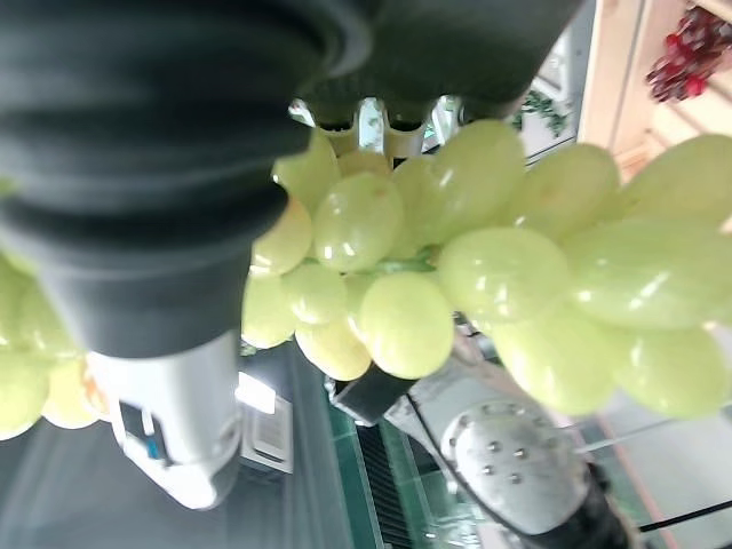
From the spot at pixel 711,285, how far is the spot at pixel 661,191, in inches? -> 1.2 inches
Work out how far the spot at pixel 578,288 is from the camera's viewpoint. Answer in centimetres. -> 8.0 centimetres
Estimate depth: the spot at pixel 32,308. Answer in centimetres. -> 10.2 centimetres
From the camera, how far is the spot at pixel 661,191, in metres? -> 0.085 metres
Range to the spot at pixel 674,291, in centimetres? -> 6.8 centimetres
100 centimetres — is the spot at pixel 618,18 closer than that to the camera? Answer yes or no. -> yes
